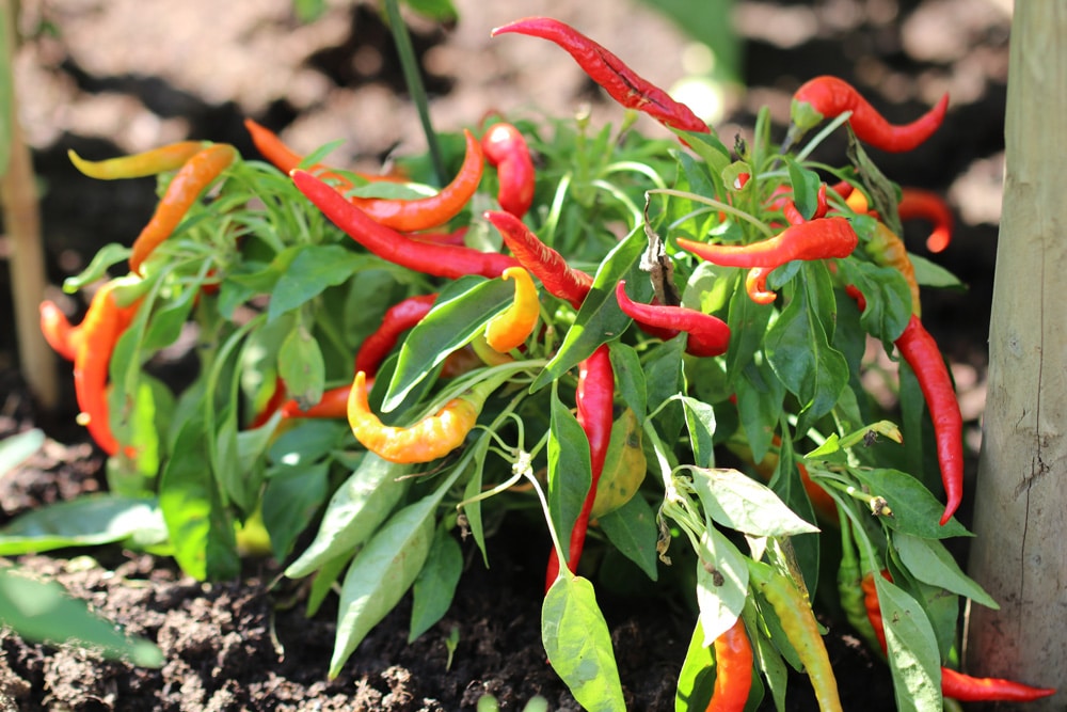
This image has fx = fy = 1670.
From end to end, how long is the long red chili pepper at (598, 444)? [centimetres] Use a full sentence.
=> The real-world length of the long red chili pepper at (598, 444) comes to approximately 8.6 cm.
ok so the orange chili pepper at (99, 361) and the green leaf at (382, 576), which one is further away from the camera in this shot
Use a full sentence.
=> Comparing how far the orange chili pepper at (99, 361) and the green leaf at (382, 576) are from the camera, the farther is the orange chili pepper.
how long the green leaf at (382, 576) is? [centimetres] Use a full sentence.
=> Physically, the green leaf at (382, 576) is about 7.3 cm in length.
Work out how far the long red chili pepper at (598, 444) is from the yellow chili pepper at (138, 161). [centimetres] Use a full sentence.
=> A straight line from the long red chili pepper at (598, 444) to the yellow chili pepper at (138, 161) would be 22.3 cm long.
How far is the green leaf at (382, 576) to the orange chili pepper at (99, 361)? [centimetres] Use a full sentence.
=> Going straight from the green leaf at (382, 576) to the orange chili pepper at (99, 361) covers 18.6 cm.
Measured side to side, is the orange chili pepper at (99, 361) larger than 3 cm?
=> No
